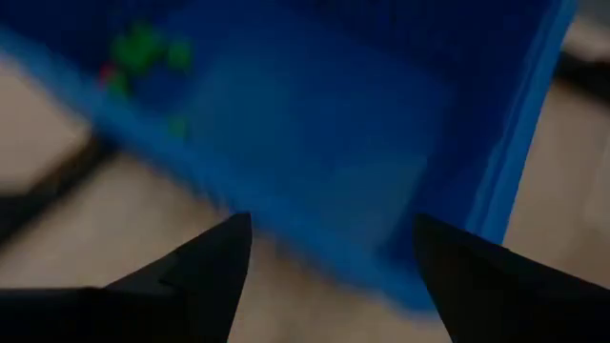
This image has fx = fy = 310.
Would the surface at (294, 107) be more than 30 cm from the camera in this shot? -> yes
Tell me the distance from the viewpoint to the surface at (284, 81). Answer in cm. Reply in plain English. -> Measured from the camera, the surface at (284, 81) is 49.9 cm away.
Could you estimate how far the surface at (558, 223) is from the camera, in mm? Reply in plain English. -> In camera coordinates, the surface at (558, 223) has a depth of 432 mm.
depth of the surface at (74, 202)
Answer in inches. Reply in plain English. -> Seen from the camera, the surface at (74, 202) lies at a depth of 16.3 in.
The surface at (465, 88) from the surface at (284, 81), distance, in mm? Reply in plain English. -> The surface at (465, 88) and the surface at (284, 81) sit about 296 mm from each other.
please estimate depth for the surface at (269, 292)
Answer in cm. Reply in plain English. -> From the viewpoint of this photo, the surface at (269, 292) is 37.4 cm away.
